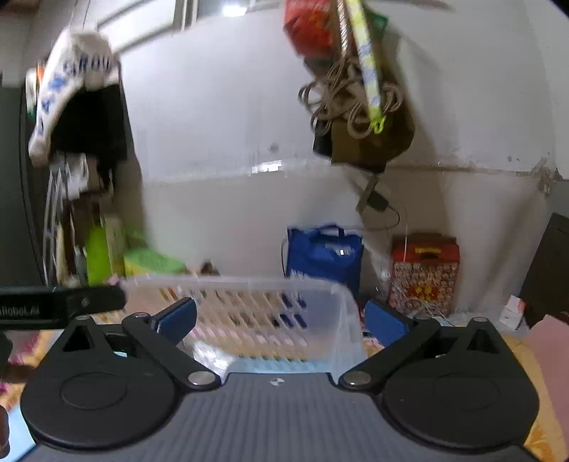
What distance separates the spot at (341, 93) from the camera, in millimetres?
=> 588
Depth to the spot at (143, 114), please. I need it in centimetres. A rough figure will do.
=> 95
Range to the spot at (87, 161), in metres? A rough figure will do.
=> 0.89
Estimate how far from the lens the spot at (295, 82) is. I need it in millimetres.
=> 800
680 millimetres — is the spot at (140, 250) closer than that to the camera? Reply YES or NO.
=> NO
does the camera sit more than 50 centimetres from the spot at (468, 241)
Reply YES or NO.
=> YES
